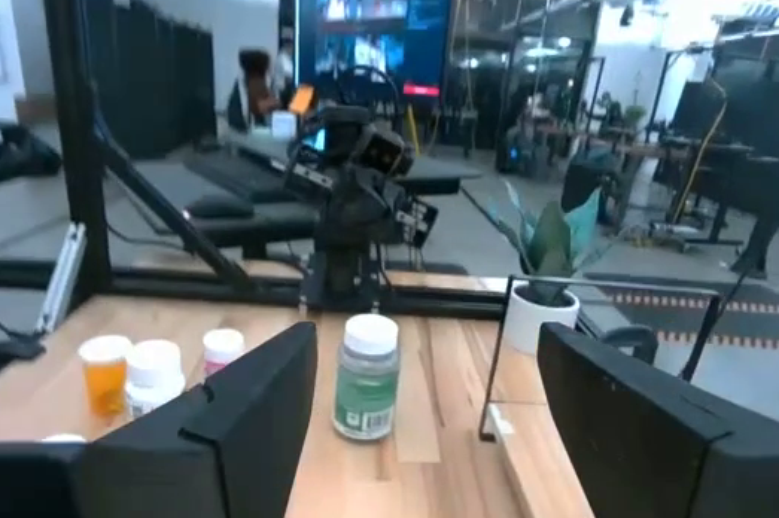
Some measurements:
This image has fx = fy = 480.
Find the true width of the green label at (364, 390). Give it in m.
around 0.054 meters
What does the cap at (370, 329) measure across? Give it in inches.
around 1.9 inches
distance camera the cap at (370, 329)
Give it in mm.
around 451 millimeters
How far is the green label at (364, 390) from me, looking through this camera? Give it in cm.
around 44.6 centimeters
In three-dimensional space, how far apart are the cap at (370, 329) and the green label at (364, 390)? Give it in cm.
around 5.6 centimeters
